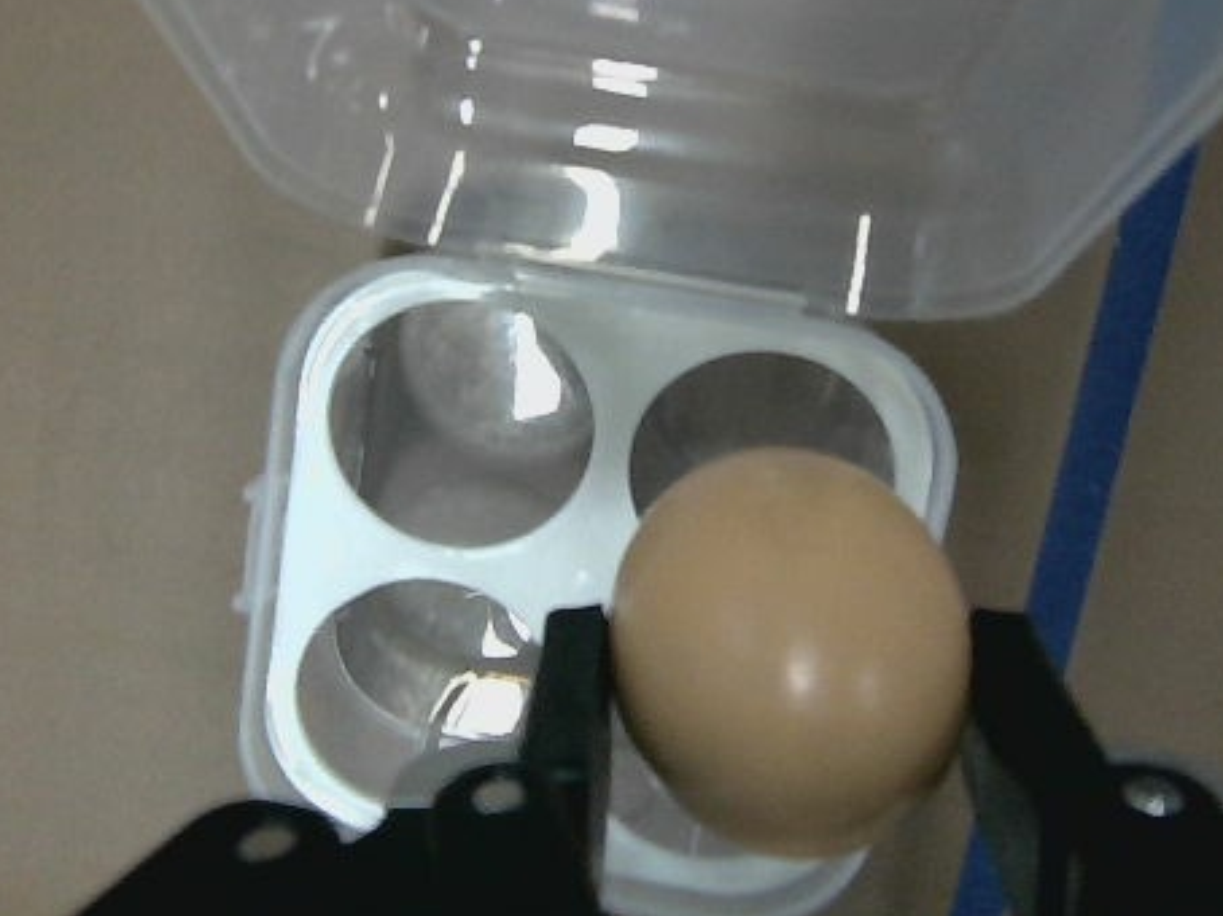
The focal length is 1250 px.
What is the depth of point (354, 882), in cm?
10.2
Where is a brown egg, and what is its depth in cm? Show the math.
Location: (790, 653)
Endpoints: (790, 448), (790, 858)
Size in the image = 858 − 448 = 410 px
Real size ≈ 4.5 cm
Distance = focal length × real size / size in the image = 1250 × 4.5 / 410 = 13.7 cm
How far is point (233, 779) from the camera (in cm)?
24.0
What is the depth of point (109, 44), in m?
0.21
